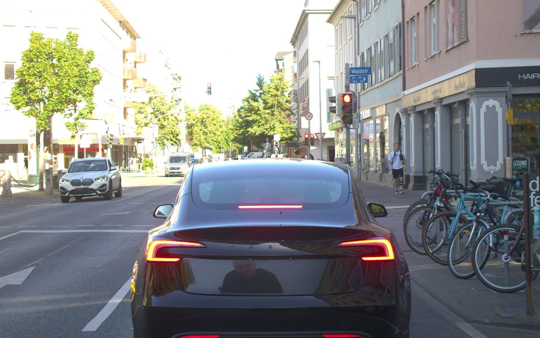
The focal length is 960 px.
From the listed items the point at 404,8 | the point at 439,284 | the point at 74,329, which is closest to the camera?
the point at 74,329

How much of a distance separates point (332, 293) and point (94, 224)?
15.6 meters

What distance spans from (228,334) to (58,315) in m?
3.73

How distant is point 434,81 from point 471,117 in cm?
513

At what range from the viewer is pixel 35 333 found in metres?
8.26

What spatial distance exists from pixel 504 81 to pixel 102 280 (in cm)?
1794

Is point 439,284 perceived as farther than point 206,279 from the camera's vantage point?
Yes

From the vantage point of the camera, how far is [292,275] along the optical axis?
573cm

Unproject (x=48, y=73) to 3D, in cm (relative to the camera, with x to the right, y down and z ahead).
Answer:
(-992, -414, 4346)

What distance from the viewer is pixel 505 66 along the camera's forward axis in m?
27.0

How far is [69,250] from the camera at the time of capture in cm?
1525

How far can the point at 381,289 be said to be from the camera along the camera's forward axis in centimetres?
586

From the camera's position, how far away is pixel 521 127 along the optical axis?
31120mm

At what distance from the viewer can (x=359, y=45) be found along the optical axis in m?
59.9

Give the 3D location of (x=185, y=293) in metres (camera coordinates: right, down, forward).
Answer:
(-0.50, 0.77, 5.80)

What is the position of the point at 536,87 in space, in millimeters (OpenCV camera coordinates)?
(7461, -2143, 26778)

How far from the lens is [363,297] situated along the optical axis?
574 centimetres

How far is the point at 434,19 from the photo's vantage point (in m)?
35.0

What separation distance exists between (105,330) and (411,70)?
3290 centimetres

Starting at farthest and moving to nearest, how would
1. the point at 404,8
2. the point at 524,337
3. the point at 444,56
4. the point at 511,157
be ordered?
the point at 404,8 > the point at 444,56 > the point at 511,157 > the point at 524,337

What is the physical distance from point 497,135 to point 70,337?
20863mm

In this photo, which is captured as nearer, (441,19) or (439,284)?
(439,284)

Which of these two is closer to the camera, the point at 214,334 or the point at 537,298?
the point at 214,334
